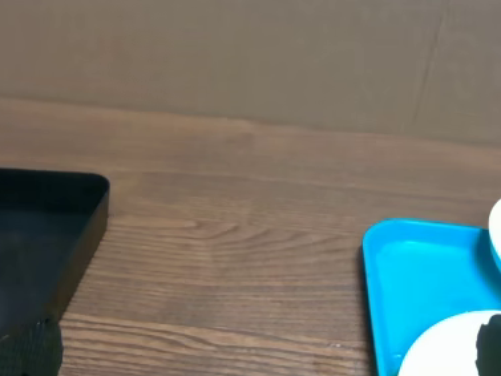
To grab the light blue plate seen at (436,281), do I steer left or right?
Answer:
Right
How much further along its pointing direction must the tool tip go to reach the level of the light blue plate seen at (436,281)? Don't use digits.
Answer:
Twenty-one centimetres
